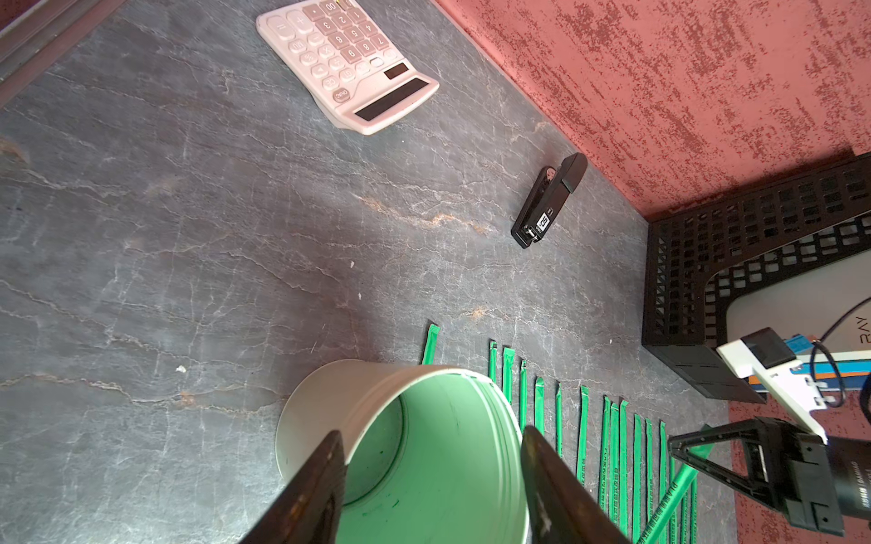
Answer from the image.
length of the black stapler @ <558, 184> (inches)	5.8
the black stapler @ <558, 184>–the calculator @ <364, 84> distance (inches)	10.5
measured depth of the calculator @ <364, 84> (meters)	0.303
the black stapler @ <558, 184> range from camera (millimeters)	412
